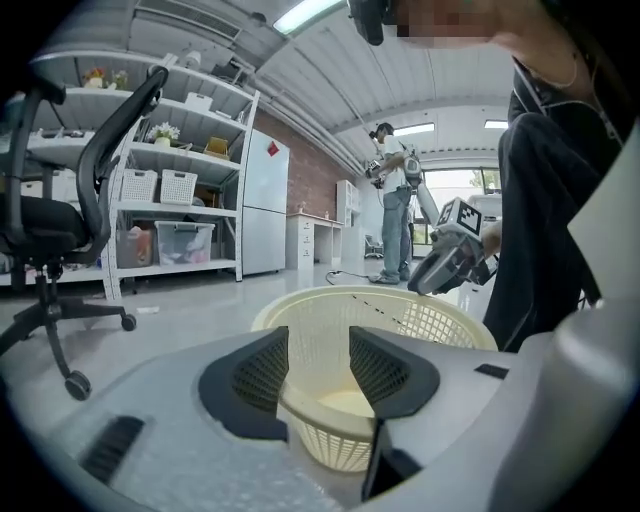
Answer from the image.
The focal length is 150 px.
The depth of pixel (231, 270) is one hundred forty-eight centimetres.
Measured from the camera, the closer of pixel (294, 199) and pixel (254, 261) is pixel (254, 261).
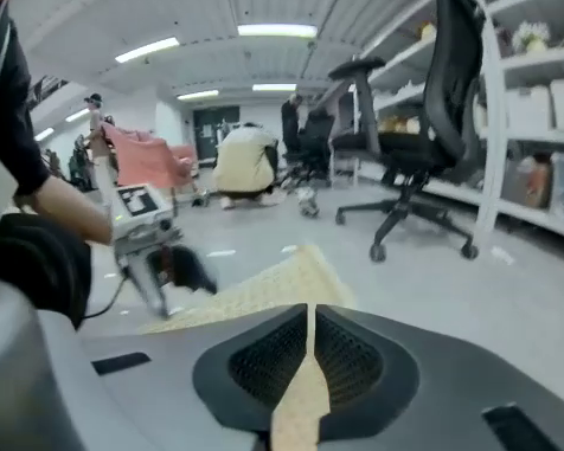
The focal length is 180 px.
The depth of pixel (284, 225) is one hundred two centimetres.
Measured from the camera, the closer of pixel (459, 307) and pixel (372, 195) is pixel (459, 307).
